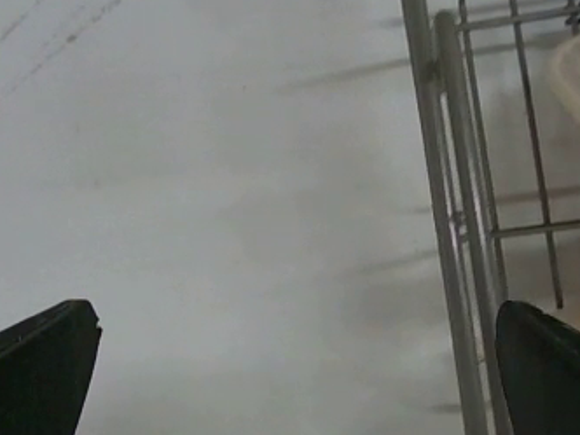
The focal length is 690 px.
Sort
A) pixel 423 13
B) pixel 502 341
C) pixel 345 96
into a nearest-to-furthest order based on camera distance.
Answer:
pixel 502 341
pixel 423 13
pixel 345 96

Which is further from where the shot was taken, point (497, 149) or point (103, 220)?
point (103, 220)

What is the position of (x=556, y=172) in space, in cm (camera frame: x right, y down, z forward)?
(14.5, -2.5, 36.4)

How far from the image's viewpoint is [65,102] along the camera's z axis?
419 mm

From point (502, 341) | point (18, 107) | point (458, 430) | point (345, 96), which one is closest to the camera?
point (502, 341)

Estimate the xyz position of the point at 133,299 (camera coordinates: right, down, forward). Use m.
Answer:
(-0.090, 0.048, 0.399)

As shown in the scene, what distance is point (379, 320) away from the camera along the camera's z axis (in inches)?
14.73

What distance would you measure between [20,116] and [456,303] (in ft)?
0.994

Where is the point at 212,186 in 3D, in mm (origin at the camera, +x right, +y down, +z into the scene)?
(-44, -18, 398)

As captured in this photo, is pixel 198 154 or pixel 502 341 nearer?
pixel 502 341

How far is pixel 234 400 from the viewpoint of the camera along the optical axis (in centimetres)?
38.3

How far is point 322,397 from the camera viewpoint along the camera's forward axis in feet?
1.230

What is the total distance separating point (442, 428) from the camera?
1.188 feet

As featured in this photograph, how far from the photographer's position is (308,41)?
1.305 ft

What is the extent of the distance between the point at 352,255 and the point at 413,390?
81 millimetres

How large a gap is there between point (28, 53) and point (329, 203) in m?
0.206

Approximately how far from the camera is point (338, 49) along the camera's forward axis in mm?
394

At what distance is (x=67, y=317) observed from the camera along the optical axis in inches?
5.22

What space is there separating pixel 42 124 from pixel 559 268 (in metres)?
0.310

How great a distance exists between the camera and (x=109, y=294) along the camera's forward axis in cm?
40.2

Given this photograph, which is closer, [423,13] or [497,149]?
[423,13]

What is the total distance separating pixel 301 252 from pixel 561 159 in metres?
0.152

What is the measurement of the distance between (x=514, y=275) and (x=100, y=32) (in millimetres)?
280
